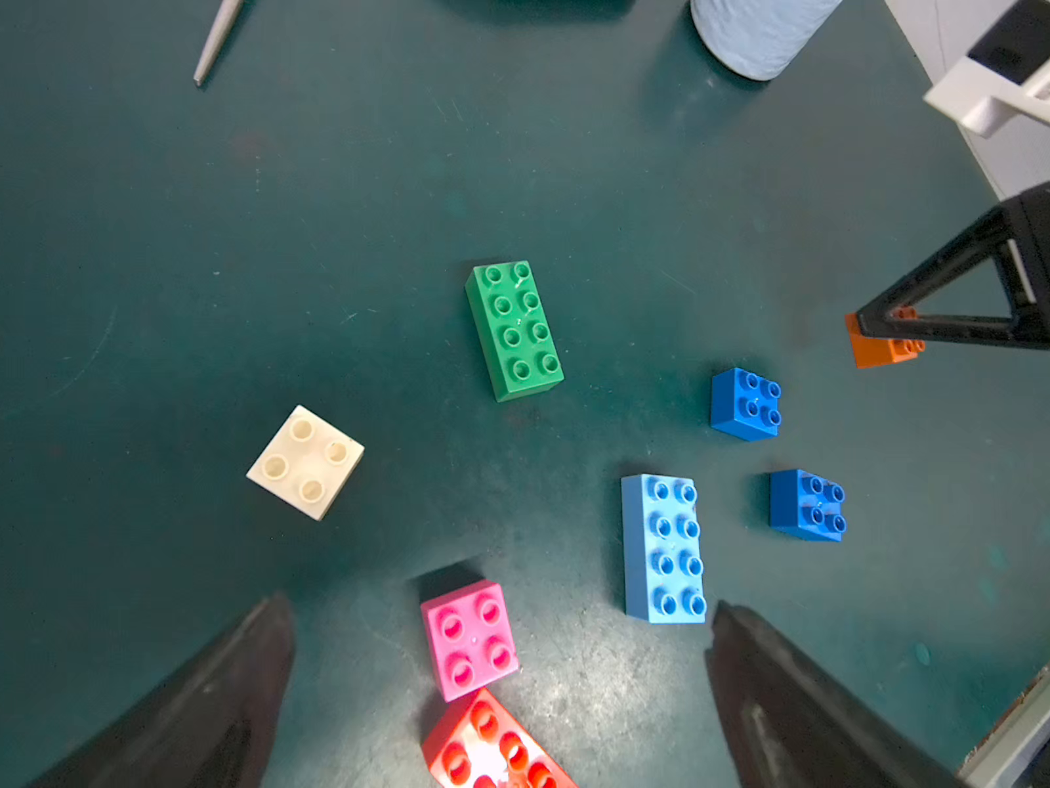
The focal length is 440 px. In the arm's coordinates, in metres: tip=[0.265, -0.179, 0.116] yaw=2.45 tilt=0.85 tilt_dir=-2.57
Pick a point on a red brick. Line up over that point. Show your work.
Red brick: at (492, 750)
Spot straight below the gripper: (423, 589)
Offset right in the image ≈ 0.026 m
Offset up in the image ≈ -0.051 m
Image right, in the arm's axes = (cos(yaw), sin(yaw)) = (cos(2.45), sin(2.45)) = (-0.770, 0.638)
Image up, in the arm's axes = (-sin(yaw), cos(yaw)) = (-0.638, -0.770)
Move = offset right · image right + offset up · image up = 0.026 · (-0.770, 0.638) + (-0.051) · (-0.638, -0.770) = (0.013, 0.056) m
Target = tip + move = (0.265, -0.179) + (0.013, 0.056) = (0.278, -0.123) m
Distance to move = √(0.013² + 0.056²) = 0.057 m
Lined up before moving (within 0.02 m)? 0.057 ≥ 0.02, so no
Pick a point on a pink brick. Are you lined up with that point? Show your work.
Pink brick: at (469, 640)
Spot straight below the gripper: (423, 589)
Offset right in the image ≈ 0.016 m
Offset up in the image ≈ -0.016 m
Image right, in the arm's axes = (cos(yaw), sin(yaw)) = (cos(2.45), sin(2.45)) = (-0.770, 0.638)
Image up, in the arm's axes = (-sin(yaw), cos(yaw)) = (-0.638, -0.770)
Move = offset right · image right + offset up · image up = 0.016 · (-0.770, 0.638) + (-0.016) · (-0.638, -0.770) = (-0.002, 0.023) m
Target = tip + move = (0.265, -0.179) + (-0.002, 0.023) = (0.263, -0.156) m
Distance to move = √((-0.002)² + 0.023²) = 0.023 m
Lined up (within 0.02 m)? 0.023 ≥ 0.02, so no
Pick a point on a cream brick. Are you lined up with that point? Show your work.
Cream brick: at (306, 461)
Spot straight below the gripper: (423, 589)
Offset right in the image ≈ -0.051 m
Offset up in the image ≈ 0.046 m
Image right, in the arm's axes = (cos(yaw), sin(yaw)) = (cos(2.45), sin(2.45)) = (-0.770, 0.638)
Image up, in the arm's axes = (-sin(yaw), cos(yaw)) = (-0.638, -0.770)
Move = offset right · image right + offset up · image up = -0.051 · (-0.770, 0.638) + 0.046 · (-0.638, -0.770) = (0.010, -0.068) m
Target = tip + move = (0.265, -0.179) + (0.010, -0.068) = (0.275, -0.247) m
Distance to move = √(0.010² + (-0.068)²) = 0.069 m
Lined up (within 0.02 m)? 0.069 ≥ 0.02, so no
